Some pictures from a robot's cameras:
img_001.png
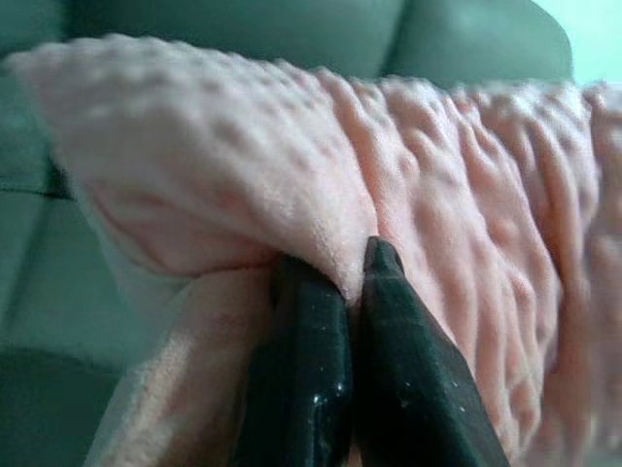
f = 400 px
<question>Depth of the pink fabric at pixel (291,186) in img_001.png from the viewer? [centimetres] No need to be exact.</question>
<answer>~8cm</answer>
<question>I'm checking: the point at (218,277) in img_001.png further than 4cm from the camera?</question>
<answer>yes</answer>
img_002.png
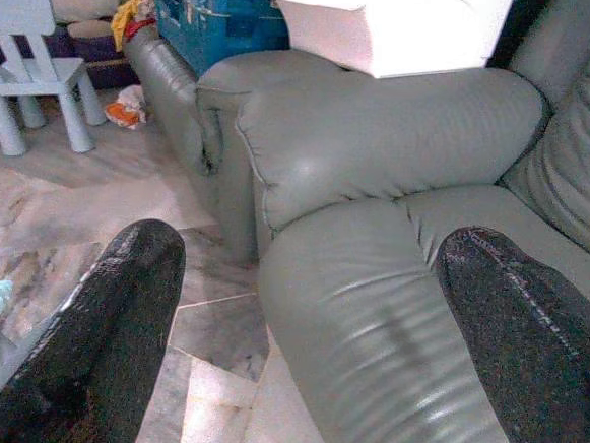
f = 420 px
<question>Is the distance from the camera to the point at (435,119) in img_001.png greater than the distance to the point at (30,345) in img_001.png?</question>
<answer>no</answer>
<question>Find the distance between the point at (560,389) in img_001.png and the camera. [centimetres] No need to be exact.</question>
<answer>~11cm</answer>
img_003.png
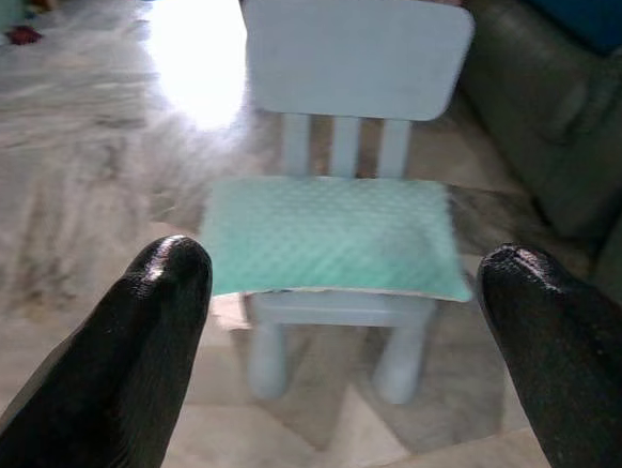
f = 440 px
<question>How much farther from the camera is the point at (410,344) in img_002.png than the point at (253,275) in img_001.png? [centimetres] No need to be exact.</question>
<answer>39cm</answer>
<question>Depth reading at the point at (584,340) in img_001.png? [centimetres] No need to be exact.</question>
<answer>~12cm</answer>
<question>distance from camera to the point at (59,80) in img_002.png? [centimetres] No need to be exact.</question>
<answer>~143cm</answer>
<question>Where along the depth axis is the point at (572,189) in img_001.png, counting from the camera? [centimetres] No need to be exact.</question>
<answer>~13cm</answer>
